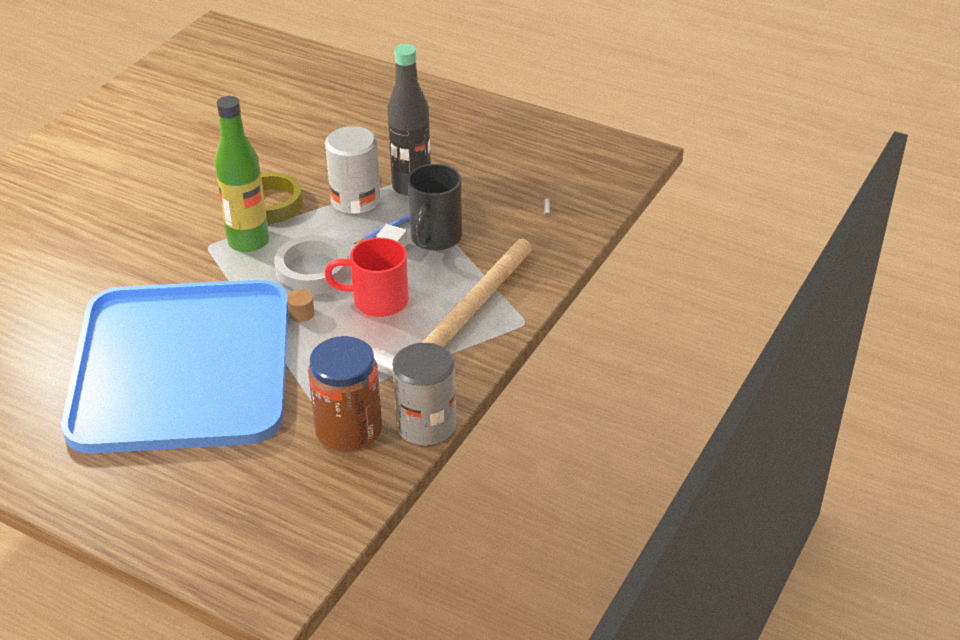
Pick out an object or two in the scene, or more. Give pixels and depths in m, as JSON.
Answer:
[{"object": "can", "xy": [424, 393], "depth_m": 1.622}]

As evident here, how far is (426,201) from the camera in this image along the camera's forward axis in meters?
1.918

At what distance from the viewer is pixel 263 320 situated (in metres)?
1.857

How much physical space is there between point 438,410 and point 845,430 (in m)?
1.272

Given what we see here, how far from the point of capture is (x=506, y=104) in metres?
2.262

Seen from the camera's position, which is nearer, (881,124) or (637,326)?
(637,326)

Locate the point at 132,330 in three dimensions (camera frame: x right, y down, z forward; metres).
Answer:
(-0.462, 0.014, 1.843)

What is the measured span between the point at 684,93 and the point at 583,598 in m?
1.648

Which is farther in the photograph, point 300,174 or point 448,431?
point 300,174

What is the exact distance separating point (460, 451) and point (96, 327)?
3.107 ft

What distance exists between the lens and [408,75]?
1.954 m

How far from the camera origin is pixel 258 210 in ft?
6.364

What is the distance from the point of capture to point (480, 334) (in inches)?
72.33

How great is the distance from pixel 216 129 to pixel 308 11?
180.1cm

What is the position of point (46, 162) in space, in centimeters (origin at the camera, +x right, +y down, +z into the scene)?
(-67.1, -24.4, 214.6)

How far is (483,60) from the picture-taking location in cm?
371.2

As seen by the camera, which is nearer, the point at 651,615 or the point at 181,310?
the point at 651,615

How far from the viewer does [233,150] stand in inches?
73.67
